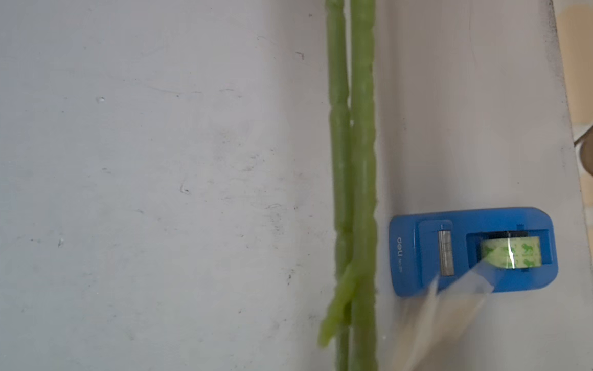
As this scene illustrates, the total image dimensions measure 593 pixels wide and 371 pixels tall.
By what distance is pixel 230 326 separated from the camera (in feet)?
0.608

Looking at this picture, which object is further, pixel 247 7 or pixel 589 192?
pixel 589 192

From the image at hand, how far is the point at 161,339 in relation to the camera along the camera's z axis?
0.572 feet

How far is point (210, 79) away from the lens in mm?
209

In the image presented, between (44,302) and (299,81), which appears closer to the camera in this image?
(44,302)

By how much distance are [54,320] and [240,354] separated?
0.269ft

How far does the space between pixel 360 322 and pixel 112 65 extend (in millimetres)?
181

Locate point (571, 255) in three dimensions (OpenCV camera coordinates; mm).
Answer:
(275, 65, 299)

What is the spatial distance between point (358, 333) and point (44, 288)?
156 mm

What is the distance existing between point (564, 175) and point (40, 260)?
1.360 feet

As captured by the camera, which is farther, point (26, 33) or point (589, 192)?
point (589, 192)

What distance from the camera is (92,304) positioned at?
169mm

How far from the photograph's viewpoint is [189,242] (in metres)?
0.187

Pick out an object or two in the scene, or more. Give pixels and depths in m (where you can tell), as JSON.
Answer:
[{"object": "bouquet", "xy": [361, 128]}, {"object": "clear strip", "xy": [427, 334]}, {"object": "blue tape dispenser", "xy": [473, 249], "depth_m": 0.209}]

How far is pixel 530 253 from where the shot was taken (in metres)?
0.197

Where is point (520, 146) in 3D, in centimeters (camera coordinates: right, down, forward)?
(21.4, -3.5, 30.0)

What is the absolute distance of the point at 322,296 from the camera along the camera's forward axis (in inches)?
8.09

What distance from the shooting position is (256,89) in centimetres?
21.7
